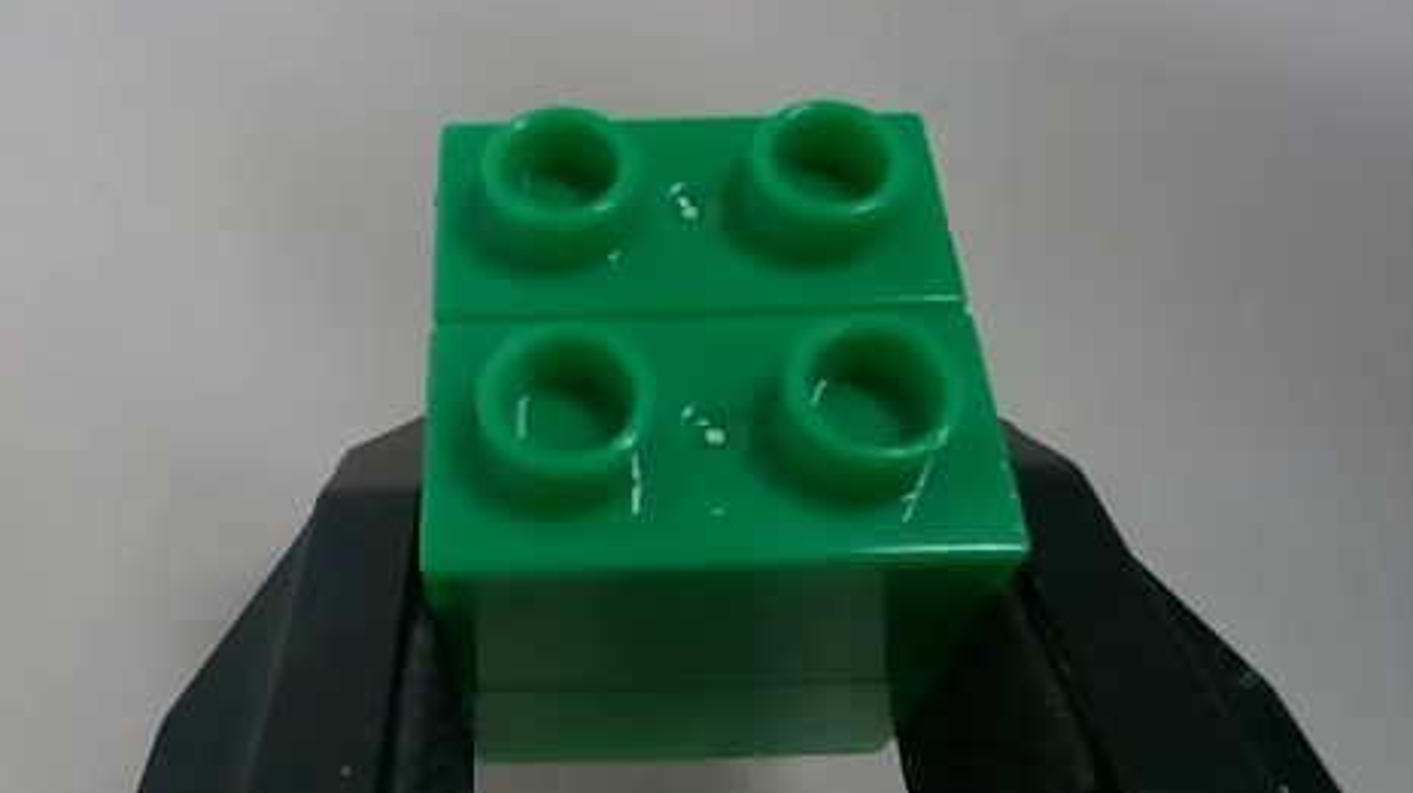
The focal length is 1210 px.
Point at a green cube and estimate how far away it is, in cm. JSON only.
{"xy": [724, 527], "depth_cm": 6.8}
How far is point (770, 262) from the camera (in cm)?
7.9
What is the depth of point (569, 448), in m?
0.07
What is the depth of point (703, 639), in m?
0.07
